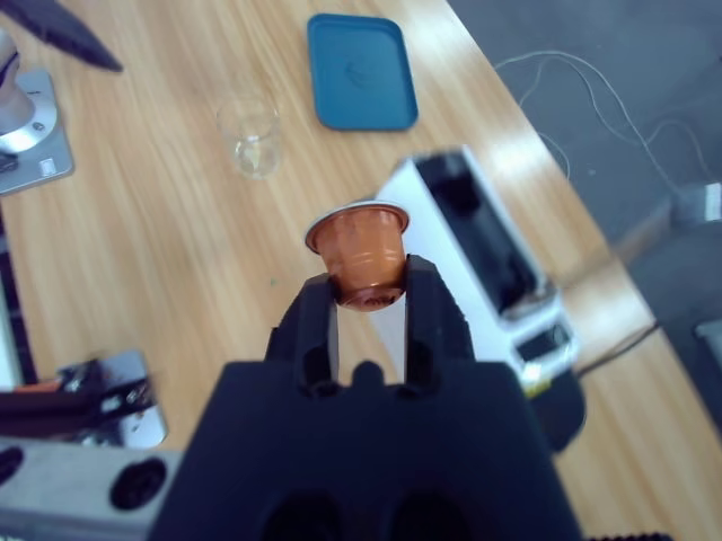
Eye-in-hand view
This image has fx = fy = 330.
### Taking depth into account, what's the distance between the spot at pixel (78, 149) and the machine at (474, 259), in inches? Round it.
About 21 inches.

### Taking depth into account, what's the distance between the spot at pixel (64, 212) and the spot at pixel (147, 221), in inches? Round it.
About 4 inches.

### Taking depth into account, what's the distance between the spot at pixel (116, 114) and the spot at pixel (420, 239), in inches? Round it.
About 19 inches.

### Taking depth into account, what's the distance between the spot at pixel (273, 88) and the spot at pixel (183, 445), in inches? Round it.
About 20 inches.

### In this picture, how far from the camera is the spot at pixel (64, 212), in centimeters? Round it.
42 centimeters.

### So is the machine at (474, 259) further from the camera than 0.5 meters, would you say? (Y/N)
N.

